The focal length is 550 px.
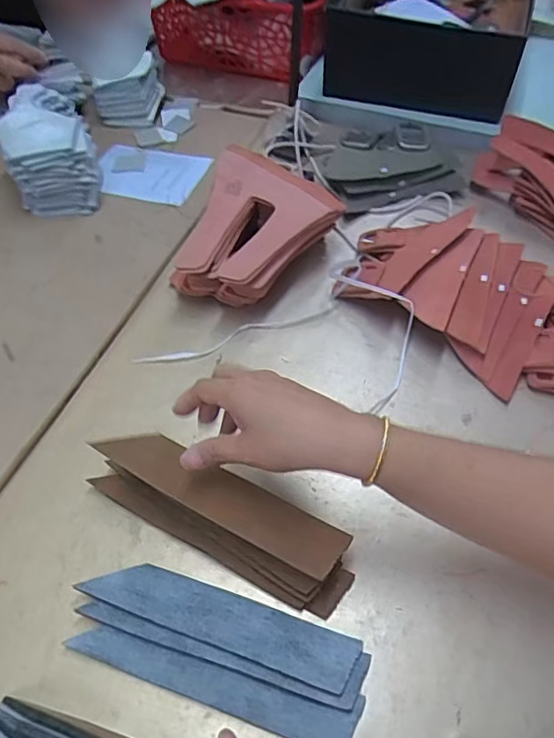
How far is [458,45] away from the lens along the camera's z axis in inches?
26.59

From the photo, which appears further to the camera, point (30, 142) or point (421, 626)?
point (30, 142)

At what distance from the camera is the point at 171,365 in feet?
1.747

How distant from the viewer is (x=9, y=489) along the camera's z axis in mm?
459

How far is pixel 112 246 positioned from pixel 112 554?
36.1 centimetres

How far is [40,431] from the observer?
0.492m

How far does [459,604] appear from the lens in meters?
0.400

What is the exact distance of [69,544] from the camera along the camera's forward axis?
0.434 m

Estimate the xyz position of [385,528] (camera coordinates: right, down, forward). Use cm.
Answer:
(8.6, 12.7, 43.7)

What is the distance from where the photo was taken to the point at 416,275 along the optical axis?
54.5cm

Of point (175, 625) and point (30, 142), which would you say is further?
point (30, 142)

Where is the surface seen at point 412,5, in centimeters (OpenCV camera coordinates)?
(20.4, -54.5, 83.8)

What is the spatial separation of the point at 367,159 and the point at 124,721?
613mm

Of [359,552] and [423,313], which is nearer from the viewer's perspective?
[359,552]

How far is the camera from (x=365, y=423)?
1.170ft

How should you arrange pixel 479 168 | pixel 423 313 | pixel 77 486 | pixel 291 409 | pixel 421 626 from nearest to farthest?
1. pixel 291 409
2. pixel 421 626
3. pixel 77 486
4. pixel 423 313
5. pixel 479 168

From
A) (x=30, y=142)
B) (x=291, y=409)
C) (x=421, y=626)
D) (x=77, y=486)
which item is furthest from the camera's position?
(x=30, y=142)

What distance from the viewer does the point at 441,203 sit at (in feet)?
2.198

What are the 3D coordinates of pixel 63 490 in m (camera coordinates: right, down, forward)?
(-0.179, 0.102, 0.460)

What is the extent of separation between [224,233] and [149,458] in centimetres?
25.1

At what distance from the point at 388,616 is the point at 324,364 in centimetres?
23.7

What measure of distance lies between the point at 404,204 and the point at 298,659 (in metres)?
0.518

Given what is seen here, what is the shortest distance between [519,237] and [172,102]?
1.733 ft
